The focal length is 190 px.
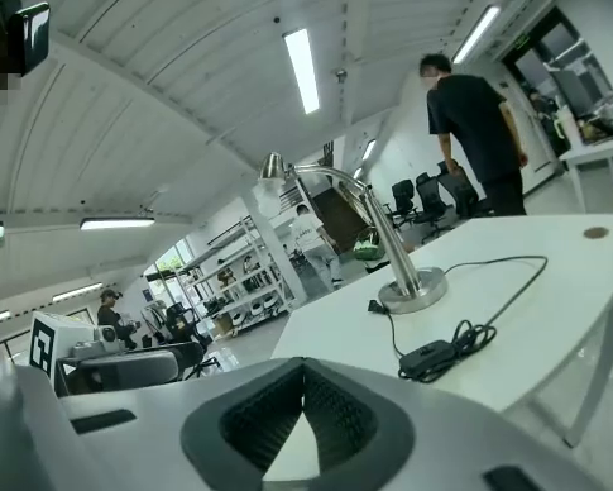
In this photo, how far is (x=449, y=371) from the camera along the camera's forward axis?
0.529 ft

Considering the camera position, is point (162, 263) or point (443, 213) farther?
point (162, 263)

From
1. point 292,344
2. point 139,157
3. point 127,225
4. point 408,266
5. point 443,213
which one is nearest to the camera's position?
point 408,266

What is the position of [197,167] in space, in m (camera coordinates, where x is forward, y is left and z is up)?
(2.710, 1.689, 1.255)

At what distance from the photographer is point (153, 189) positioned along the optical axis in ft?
8.16

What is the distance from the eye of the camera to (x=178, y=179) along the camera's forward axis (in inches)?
105.04

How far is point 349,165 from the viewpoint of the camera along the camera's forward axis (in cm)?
508.2

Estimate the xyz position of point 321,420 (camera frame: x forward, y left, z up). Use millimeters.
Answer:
(73, -8, -87)

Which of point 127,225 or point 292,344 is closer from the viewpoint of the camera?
point 292,344

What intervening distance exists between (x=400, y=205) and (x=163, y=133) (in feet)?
14.84

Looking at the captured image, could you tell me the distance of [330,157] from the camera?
4641mm

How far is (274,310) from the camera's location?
341.3 cm

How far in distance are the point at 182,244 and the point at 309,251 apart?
369.6 centimetres

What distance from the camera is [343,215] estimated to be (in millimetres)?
5273

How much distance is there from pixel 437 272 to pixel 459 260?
0.368 feet

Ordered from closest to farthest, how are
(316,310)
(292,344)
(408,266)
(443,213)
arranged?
1. (408,266)
2. (292,344)
3. (316,310)
4. (443,213)

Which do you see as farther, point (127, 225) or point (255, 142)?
point (255, 142)

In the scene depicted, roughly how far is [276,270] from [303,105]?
2.83 metres

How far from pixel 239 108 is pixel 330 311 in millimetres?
2651

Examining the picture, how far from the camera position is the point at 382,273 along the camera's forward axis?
0.62 metres

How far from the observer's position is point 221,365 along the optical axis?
2.46m

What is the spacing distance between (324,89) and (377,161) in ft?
9.68

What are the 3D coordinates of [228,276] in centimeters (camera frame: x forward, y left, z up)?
(369.5, 159.9, -61.2)
